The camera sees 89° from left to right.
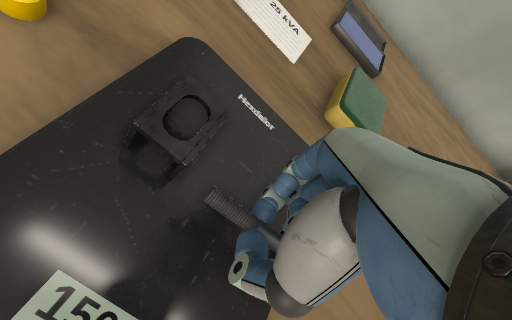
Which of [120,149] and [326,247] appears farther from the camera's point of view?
[120,149]

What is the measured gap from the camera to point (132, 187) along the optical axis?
149 millimetres

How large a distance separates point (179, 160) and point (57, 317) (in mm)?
85

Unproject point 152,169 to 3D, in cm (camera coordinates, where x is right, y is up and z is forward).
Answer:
(-6.3, -0.6, 15.8)

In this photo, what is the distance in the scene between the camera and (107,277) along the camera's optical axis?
0.419 feet

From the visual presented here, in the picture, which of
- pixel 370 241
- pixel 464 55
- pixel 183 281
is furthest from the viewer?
pixel 464 55

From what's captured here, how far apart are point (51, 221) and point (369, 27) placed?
57.0cm

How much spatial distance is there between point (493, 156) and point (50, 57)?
876 mm

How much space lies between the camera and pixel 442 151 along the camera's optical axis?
0.50 m

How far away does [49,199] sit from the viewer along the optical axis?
0.412ft

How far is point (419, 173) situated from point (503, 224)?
0.071ft

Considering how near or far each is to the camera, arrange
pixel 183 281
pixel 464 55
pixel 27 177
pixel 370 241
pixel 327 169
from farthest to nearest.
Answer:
pixel 464 55 > pixel 183 281 > pixel 27 177 > pixel 327 169 > pixel 370 241

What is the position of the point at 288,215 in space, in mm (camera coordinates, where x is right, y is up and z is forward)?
(17, -28, 134)

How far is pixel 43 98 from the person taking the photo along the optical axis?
15.5 cm

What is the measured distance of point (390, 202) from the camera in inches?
2.42

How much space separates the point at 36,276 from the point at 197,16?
0.24 metres

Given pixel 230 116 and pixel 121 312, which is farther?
pixel 230 116

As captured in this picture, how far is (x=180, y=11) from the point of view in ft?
0.80

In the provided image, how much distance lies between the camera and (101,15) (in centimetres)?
19.5

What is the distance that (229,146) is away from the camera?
0.647ft

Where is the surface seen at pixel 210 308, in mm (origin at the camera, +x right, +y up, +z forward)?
(-26, -85, 150)

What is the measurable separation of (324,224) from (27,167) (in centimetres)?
13.9

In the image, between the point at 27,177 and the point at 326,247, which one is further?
the point at 27,177
